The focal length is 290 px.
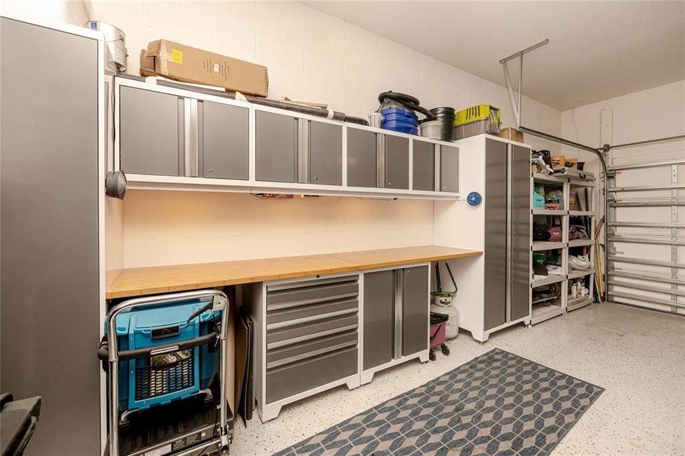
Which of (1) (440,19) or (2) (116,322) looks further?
(1) (440,19)

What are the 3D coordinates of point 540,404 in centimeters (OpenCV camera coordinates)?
(142, 127, 209)

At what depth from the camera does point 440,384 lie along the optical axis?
2.35 m

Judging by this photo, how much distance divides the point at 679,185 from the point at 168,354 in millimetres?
6210

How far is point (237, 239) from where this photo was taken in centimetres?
241

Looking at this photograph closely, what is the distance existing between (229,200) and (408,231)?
2016 millimetres

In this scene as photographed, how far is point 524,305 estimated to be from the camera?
3.52 meters

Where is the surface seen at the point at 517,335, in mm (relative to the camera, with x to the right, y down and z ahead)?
(2002, 1237, 3326)

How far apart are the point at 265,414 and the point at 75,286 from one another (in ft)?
4.34

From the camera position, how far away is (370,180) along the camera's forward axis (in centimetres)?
259

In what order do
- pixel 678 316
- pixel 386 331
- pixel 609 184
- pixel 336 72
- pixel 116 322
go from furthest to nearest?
pixel 609 184
pixel 678 316
pixel 336 72
pixel 386 331
pixel 116 322

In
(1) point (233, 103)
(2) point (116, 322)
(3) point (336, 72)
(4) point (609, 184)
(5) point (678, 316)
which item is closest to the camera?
(2) point (116, 322)

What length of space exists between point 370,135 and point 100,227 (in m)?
2.00

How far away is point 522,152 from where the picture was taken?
11.3 feet

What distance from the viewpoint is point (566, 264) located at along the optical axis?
4.05 m

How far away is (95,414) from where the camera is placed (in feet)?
4.79

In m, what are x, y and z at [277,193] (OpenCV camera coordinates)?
(-0.49, -0.26, 2.20)

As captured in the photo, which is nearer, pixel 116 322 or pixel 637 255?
pixel 116 322

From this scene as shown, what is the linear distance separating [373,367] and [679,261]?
4.92m

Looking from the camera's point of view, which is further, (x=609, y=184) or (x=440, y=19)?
(x=609, y=184)

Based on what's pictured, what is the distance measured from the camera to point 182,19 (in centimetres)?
220

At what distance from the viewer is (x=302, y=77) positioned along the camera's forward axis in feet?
8.88

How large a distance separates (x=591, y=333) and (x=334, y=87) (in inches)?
158
